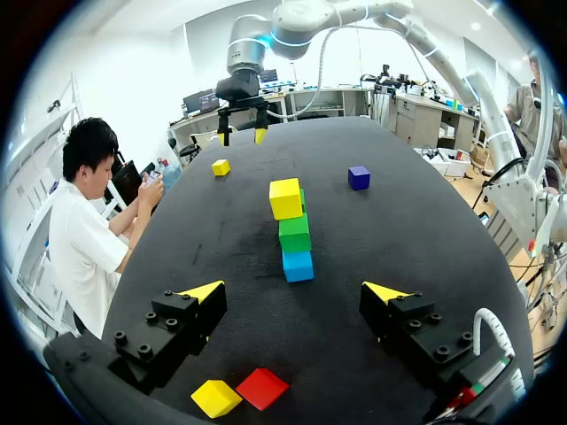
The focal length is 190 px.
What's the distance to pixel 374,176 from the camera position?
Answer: roughly 0.341 m
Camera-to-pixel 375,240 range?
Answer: roughly 0.231 m
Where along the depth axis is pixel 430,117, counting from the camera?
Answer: roughly 1.337 m
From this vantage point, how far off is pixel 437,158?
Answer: roughly 1.443 m
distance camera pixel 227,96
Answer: roughly 0.329 m
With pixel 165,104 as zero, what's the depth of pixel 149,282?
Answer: roughly -1.731 m
